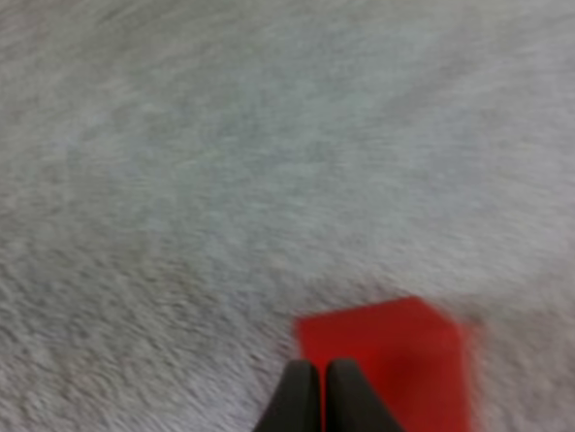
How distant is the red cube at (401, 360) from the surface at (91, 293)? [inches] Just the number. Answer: 3.5
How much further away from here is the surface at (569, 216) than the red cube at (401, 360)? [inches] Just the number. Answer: 2.0
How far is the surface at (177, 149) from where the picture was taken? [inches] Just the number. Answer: 6.6
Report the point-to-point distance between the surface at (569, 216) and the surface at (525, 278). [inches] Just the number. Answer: 0.9
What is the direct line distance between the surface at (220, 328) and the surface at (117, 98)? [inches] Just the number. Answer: 2.8
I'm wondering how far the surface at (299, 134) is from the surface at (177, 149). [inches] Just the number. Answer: 1.4
